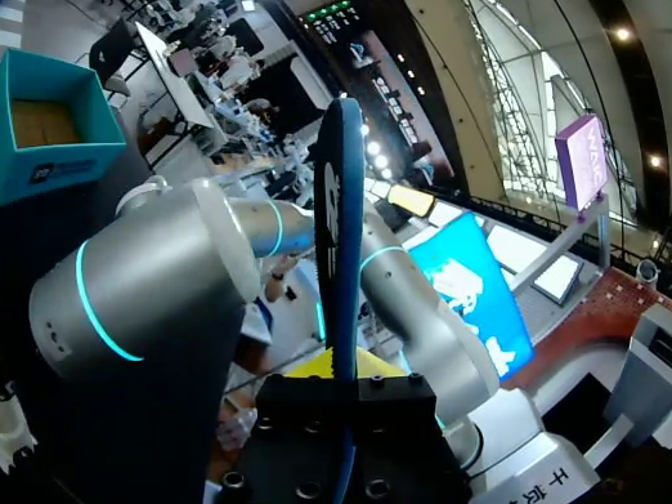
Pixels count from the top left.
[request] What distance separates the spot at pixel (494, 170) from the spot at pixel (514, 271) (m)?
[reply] 3.69 m
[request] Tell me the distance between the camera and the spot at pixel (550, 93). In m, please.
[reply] 3.48 m
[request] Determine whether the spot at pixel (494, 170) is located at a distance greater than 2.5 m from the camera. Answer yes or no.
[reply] Yes
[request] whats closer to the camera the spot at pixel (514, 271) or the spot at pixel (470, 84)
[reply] The spot at pixel (514, 271)
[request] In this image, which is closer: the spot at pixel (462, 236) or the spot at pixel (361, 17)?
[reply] The spot at pixel (462, 236)
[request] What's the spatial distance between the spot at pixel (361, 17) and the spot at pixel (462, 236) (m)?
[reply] 7.02 m
